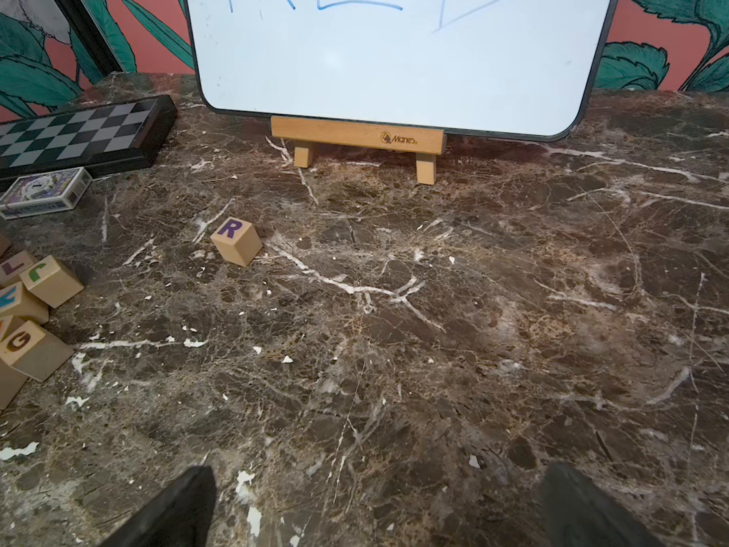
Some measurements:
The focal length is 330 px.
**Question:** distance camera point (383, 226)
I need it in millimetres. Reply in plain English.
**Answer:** The z-distance from the camera to point (383, 226) is 341 millimetres.

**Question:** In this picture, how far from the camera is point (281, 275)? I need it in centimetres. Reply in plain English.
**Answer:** The distance between the lens and point (281, 275) is 32 centimetres.

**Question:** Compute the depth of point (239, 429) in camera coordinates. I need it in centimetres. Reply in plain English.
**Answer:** Looking through the camera, point (239, 429) is about 23 centimetres away.

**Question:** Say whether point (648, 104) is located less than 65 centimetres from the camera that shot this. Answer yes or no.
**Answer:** yes

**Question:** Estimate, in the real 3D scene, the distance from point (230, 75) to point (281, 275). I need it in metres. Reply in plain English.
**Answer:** Measured in 3D, the distance from point (230, 75) to point (281, 275) is 0.23 metres.

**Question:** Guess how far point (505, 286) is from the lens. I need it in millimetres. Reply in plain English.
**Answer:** Point (505, 286) is at a depth of 279 millimetres.

